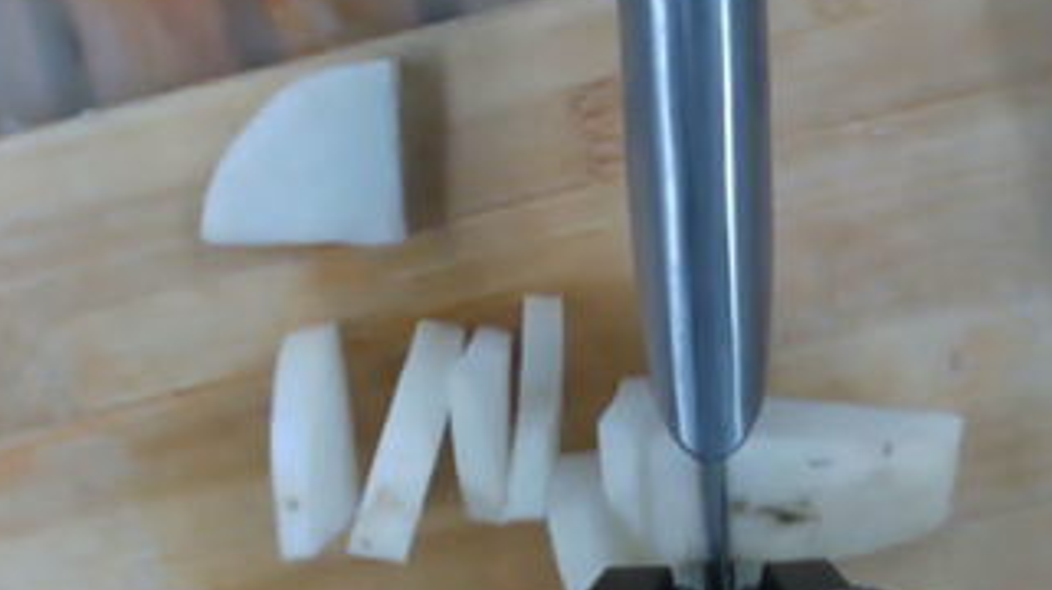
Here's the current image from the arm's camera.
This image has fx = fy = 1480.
the thin cut slice at 312,463 end-to-end length: 44 millimeters.
the thin cut slice at 312,463 distance from lens: 268 millimeters.
